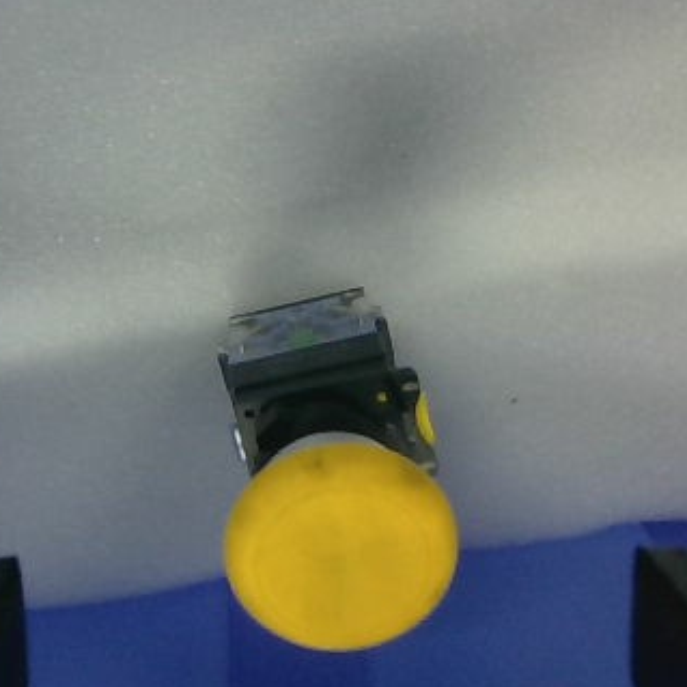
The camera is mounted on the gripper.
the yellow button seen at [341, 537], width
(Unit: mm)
42 mm

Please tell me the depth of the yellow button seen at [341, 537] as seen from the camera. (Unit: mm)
177 mm

